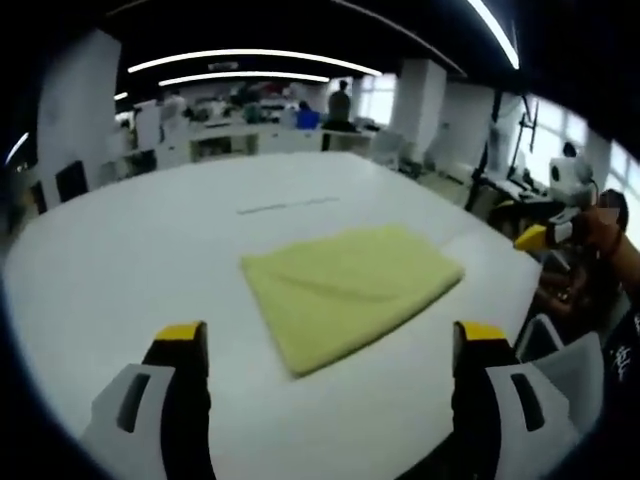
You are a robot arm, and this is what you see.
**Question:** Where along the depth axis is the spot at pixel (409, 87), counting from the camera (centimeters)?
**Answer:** 337.7 centimeters

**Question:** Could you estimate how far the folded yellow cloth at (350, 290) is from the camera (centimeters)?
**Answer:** 32.1 centimeters

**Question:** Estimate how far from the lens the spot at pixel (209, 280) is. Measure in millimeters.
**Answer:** 302 millimeters

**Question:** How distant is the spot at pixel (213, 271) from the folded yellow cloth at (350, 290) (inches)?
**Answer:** 9.1 inches

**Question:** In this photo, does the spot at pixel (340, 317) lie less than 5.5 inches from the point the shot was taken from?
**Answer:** Nope

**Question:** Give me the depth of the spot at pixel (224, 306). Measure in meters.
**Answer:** 0.266 meters

